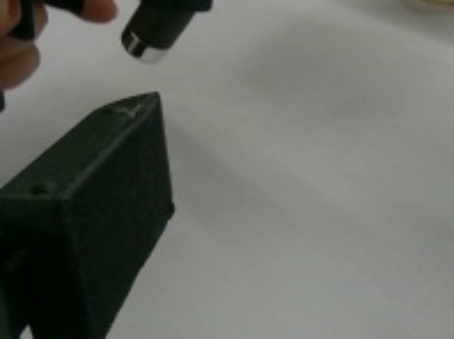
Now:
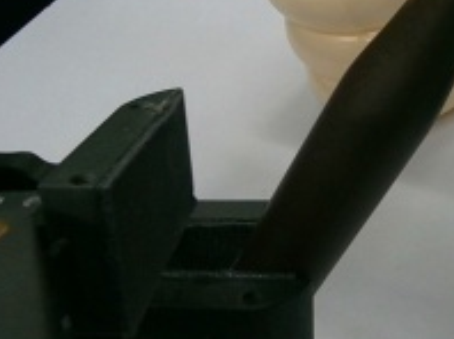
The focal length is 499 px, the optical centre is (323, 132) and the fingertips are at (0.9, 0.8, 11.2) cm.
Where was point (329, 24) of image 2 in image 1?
out of view
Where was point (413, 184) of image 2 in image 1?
out of view
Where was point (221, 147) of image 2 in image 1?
[293, 7]
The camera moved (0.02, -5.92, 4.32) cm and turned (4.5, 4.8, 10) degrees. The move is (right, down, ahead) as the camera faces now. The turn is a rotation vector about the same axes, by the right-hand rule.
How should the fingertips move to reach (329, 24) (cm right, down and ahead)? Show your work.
Same point in image 1: out of view, so can't triangulate
Depth by eye ≈ 20.8 cm
Right of the camera = (x − centre x) × depth / focal length = (329 − 323) × 20.8 / 499 = 0.3 cm
Down from the camera = (y − centre y) × depth / focal length = (24 − 132) × 20.8 / 499 = -4.5 cm
Offset = (right, down, depth) − fingertips = (0.3, -4.5, 20.8) − (0.9, 0.8, 11.2) = (-0.6, -5.3, 9.6) cm
Is that point where the fingertips would close? no
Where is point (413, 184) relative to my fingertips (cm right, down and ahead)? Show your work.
Same point in image 1: out of view, so can't triangulate
Depth by eye ≈ 23.4 cm
Right of the camera = (x − centre x) × depth / focal length = (413 − 323) × 23.4 / 499 = 4.2 cm
Down from the camera = (y − centre y) × depth / focal length = (184 − 132) × 23.4 / 499 = 2.4 cm
Offset = (right, down, depth) − fingertips = (4.2, 2.4, 23.4) − (0.9, 0.8, 11.2) = (3.3, 1.6, 12.2) cm
Is that point where the fingertips would close? no
